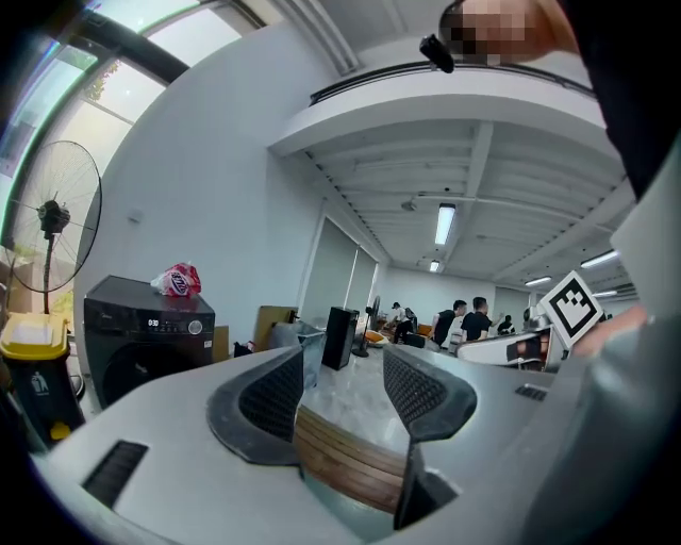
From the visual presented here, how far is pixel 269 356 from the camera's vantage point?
0.075 m

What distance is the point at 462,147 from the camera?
3.594ft

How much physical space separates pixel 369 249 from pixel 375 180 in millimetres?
2503

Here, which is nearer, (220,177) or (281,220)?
(220,177)

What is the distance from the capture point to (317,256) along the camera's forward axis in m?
2.666

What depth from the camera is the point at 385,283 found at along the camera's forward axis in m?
5.341

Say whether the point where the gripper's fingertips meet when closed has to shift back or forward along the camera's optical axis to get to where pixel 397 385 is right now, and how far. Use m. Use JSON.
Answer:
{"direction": "back", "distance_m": 0.031}

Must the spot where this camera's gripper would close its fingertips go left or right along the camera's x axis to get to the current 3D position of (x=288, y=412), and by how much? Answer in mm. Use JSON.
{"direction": "left", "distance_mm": 39}

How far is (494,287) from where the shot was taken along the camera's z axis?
3813 mm

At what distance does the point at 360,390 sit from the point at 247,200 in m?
2.750

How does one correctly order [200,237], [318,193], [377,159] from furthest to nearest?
[318,193]
[377,159]
[200,237]

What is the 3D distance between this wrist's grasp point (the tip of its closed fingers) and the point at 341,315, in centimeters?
259.4

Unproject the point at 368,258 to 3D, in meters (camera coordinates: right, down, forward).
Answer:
(0.724, -0.393, 4.727)

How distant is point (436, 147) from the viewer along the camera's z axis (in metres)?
1.223

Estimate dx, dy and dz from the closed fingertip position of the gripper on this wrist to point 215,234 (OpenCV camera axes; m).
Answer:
(-1.139, -0.375, 1.061)

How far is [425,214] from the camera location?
2.461 metres

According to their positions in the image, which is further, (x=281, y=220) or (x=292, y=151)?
(x=281, y=220)

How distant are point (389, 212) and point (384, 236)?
3.901 ft

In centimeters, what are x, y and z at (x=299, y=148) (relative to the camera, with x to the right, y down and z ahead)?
(-46.3, -127.1, 139.1)

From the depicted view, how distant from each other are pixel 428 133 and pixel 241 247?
6.856ft

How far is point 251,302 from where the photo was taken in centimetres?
157.5

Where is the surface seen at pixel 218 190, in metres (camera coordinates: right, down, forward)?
(-1.102, -0.715, 1.108)

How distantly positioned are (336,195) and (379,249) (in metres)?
2.443

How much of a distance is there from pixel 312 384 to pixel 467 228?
3495mm

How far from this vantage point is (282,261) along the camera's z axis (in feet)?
6.195

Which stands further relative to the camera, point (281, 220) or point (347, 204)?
point (347, 204)

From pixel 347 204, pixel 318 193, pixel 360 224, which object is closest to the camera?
pixel 318 193
